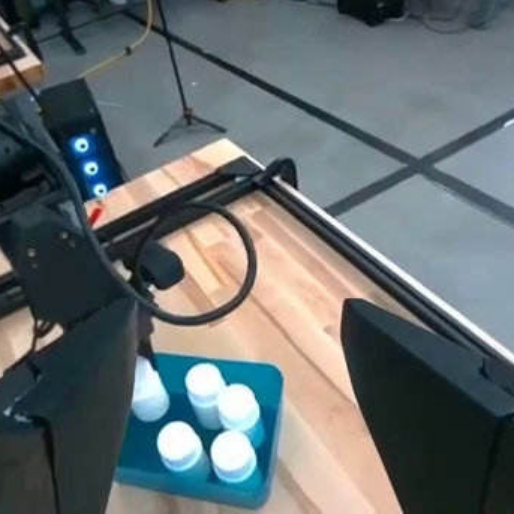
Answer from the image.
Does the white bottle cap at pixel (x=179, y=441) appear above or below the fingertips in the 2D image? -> In the 2D image, the white bottle cap at pixel (x=179, y=441) is below the fingertips.
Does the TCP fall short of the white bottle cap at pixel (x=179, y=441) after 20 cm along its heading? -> Yes.
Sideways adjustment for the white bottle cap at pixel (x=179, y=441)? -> Just about 34 mm to the left.
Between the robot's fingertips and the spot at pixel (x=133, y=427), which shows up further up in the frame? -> The robot's fingertips are further up in the frame.
